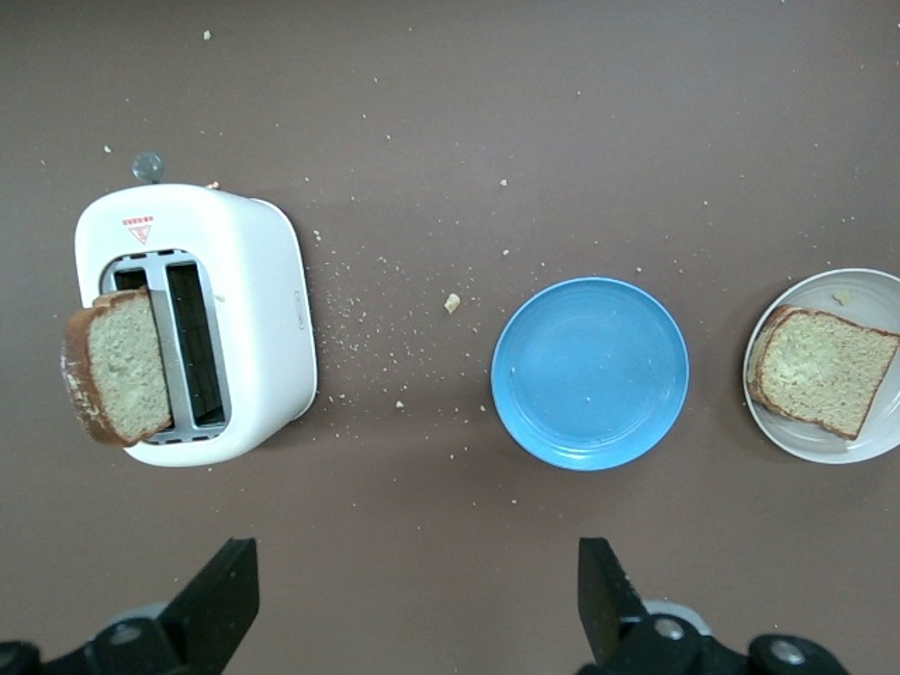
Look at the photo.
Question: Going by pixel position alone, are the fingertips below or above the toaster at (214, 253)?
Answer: Below

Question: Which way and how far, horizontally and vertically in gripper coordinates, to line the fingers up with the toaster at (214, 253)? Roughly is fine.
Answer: Left by 17 centimeters, up by 11 centimeters

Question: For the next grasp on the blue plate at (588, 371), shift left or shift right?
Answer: Right

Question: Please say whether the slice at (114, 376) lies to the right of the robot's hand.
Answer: No

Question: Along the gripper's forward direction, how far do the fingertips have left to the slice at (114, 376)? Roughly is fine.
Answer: ~21 centimeters

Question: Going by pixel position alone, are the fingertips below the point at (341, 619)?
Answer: No

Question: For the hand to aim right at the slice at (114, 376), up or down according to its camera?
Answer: Up

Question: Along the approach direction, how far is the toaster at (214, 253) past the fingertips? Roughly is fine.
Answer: ~25 centimeters

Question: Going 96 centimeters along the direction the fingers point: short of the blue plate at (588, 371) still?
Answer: No

